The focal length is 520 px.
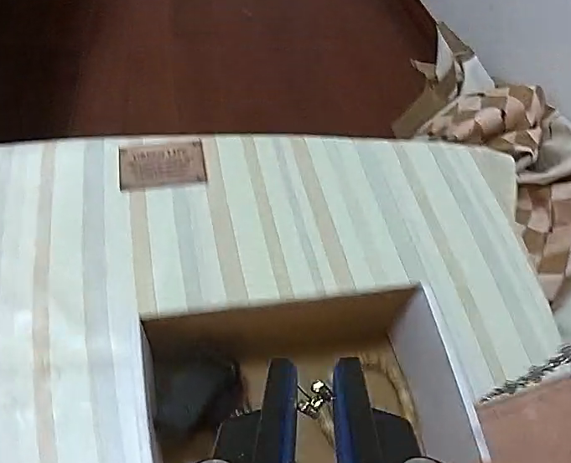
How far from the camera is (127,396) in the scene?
31.5 centimetres

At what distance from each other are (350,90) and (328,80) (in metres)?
0.064

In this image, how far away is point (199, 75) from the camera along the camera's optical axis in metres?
1.212

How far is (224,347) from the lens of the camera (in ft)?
1.049

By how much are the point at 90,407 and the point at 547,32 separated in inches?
42.00

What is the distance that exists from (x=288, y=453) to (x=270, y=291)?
0.942 ft

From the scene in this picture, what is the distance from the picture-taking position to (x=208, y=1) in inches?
56.27

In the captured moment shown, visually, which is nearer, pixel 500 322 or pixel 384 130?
pixel 500 322

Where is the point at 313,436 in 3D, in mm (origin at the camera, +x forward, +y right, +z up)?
(315, 17, -133)

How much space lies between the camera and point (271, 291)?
1.233 ft

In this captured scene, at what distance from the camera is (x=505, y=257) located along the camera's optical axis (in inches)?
16.67

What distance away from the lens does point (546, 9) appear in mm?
923

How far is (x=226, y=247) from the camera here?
393 millimetres

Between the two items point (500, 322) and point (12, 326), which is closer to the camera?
point (12, 326)

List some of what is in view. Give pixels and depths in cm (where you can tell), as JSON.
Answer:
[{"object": "open white box", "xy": [446, 365], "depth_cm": 28.4}, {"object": "black band", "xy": [194, 390]}, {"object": "striped cloth", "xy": [14, 306], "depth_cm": 33.8}, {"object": "small gold earring", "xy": [309, 404]}]

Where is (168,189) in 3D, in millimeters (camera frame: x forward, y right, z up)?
(418, -97, 35)

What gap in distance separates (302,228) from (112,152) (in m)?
0.180

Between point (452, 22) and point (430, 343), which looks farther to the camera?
point (452, 22)
